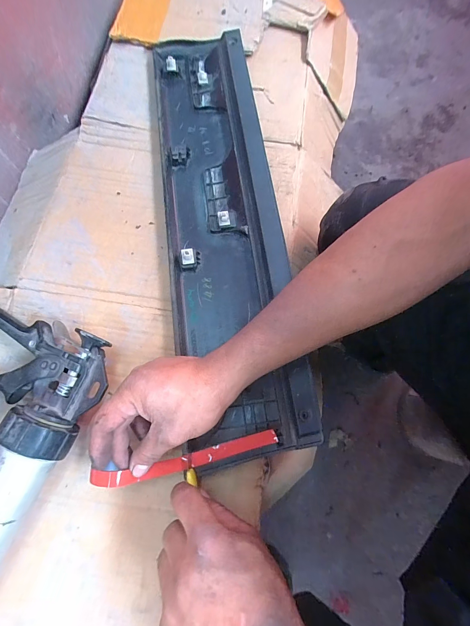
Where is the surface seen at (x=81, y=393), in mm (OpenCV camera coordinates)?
(-152, 79, 291)

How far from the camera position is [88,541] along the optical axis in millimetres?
281

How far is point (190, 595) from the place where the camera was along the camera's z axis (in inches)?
7.63

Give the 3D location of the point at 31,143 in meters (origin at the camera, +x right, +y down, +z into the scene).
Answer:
(-0.348, -0.290, 0.501)

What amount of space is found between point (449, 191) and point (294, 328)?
0.149 m

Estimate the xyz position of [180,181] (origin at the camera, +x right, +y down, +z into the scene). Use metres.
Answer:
(-0.075, -0.180, 0.403)

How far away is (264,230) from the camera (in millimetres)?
357

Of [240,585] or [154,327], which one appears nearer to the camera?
[240,585]

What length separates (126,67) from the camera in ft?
1.522

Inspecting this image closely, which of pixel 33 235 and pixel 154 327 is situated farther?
pixel 33 235

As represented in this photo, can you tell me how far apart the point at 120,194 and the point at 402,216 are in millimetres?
351

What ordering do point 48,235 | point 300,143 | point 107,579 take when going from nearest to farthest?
point 107,579
point 48,235
point 300,143

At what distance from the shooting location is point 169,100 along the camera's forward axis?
16.91 inches

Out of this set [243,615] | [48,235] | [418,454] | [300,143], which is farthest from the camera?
[418,454]

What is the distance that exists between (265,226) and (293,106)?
248 mm

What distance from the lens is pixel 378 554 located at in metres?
0.592

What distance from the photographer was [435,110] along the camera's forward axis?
1004 millimetres

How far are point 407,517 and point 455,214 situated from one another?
0.654 meters

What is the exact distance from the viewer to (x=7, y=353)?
0.335m

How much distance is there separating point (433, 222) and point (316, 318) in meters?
0.108

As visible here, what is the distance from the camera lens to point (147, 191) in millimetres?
406

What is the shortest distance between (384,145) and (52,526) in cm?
121.1

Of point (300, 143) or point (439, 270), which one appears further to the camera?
point (300, 143)
